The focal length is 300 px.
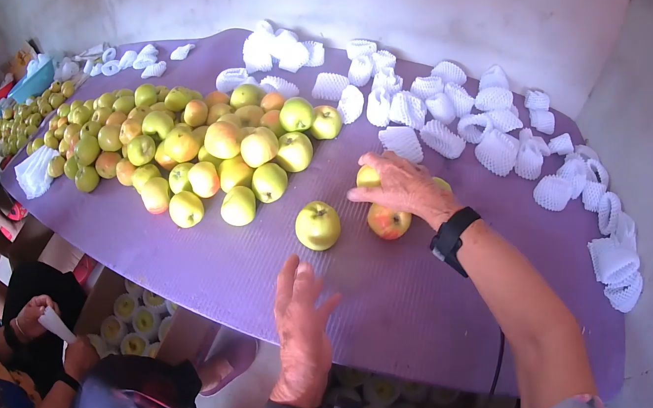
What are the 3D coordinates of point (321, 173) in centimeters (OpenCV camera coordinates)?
(-0.8, -5.3, 52.8)

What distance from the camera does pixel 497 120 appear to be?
547mm

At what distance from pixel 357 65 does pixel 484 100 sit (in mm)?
313

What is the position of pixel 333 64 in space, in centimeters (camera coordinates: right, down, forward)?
(1.8, -38.9, 77.7)

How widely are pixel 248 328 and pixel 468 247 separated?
0.294 m

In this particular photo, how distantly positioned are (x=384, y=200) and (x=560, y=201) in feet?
1.213

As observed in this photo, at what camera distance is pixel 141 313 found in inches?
25.10

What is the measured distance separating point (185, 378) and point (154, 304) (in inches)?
9.73

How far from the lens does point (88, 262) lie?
2.814 ft

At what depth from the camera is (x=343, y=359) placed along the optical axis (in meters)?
0.337

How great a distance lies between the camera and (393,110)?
0.576m

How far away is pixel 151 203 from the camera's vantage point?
1.511ft

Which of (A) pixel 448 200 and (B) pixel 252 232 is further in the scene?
(B) pixel 252 232

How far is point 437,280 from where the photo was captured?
0.404 m

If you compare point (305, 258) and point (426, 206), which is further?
point (305, 258)

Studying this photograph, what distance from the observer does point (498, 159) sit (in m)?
0.509

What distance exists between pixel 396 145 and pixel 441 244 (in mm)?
248

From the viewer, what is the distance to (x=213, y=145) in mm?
457

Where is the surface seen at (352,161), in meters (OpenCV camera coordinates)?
(0.047, -0.077, 0.544)

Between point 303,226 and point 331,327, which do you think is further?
point 303,226

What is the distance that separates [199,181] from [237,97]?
9.23 inches

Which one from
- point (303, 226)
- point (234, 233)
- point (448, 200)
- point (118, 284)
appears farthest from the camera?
point (118, 284)

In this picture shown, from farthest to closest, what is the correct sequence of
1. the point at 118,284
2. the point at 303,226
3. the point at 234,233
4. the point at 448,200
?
1. the point at 118,284
2. the point at 234,233
3. the point at 303,226
4. the point at 448,200
